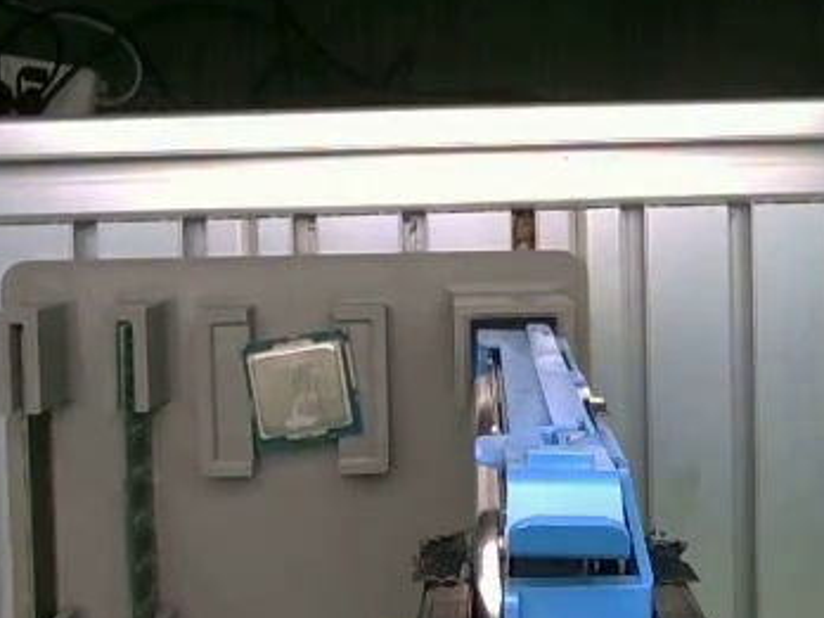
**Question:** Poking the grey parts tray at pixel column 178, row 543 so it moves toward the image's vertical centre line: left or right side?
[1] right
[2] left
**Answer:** 2

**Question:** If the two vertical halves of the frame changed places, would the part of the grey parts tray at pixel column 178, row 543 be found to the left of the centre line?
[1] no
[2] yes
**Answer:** 1

